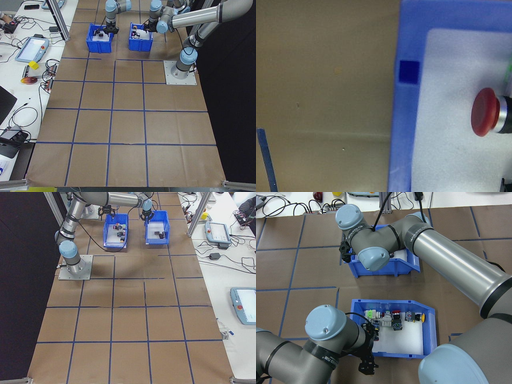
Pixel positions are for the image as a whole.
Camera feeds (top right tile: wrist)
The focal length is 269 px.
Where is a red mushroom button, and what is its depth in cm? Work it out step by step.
Pixel: (484, 111)
Edge pixels: (481, 136), (489, 88)
Size in pixels = √((489 − 481)² + (136 − 88)²) = 49 px
True size ≈ 3.7 cm
Depth = focal length × true size / size in pixels = 269 × 3.7 / 49 = 20.3 cm
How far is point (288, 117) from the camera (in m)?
0.288
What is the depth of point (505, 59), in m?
0.220
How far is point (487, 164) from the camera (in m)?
0.265
